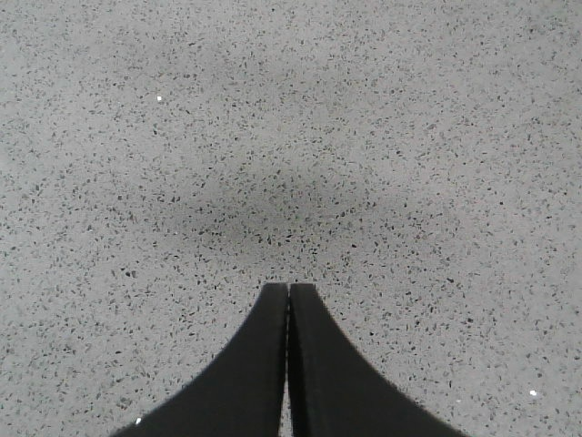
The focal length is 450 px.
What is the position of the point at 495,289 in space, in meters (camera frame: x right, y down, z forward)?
(0.121, 0.048, 0.264)

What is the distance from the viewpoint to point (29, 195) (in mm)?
281

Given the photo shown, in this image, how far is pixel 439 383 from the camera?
248mm

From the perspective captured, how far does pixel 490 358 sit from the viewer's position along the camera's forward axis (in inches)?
9.94

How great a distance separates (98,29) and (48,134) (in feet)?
0.27

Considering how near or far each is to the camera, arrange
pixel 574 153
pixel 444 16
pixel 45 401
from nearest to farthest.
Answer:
pixel 45 401 → pixel 574 153 → pixel 444 16

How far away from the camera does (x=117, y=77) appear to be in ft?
1.00

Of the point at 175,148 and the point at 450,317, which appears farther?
the point at 175,148

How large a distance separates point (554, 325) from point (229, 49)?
267 millimetres

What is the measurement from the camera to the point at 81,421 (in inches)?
9.61

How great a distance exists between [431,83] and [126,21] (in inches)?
8.49

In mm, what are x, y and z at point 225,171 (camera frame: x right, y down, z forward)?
(-40, -23, 286)

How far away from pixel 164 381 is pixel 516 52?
1.016ft

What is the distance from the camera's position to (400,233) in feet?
0.90

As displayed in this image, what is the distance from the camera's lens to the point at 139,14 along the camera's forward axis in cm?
31.9

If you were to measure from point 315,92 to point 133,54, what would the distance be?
0.419ft

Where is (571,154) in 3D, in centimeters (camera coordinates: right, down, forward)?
(18.2, -3.4, 28.9)

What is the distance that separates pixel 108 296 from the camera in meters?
0.26

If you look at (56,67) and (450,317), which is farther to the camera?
(56,67)

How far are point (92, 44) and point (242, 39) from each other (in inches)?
4.07

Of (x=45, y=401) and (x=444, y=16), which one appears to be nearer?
(x=45, y=401)

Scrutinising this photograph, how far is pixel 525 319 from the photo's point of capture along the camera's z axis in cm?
25.9

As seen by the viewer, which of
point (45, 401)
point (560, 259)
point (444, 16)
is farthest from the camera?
point (444, 16)
